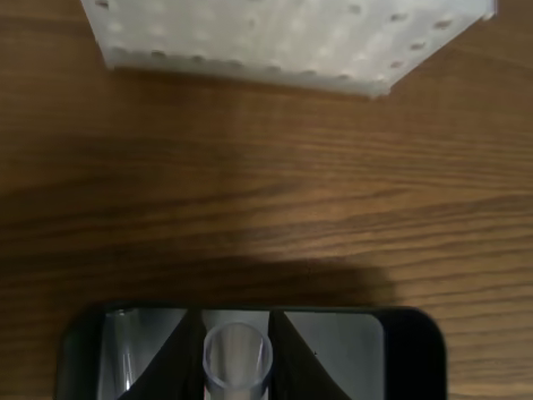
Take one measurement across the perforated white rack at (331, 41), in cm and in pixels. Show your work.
Physical size ≈ 19.3 cm
Opposite edges: (99, 43), (446, 43)
Size in the image = 446 − 99 = 347 px
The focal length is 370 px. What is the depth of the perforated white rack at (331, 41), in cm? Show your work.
Depth = focal length × physical size ÷ size in the image = 370 × 19.3 ÷ 347 = 20.6 cm
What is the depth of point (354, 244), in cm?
23.3
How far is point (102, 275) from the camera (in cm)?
20.8
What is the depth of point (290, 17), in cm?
18.9
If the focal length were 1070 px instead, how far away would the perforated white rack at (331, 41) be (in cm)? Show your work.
Depth = focal length × physical size ÷ size in the image = 1070 × 19.3 ÷ 347 = 59.5 cm
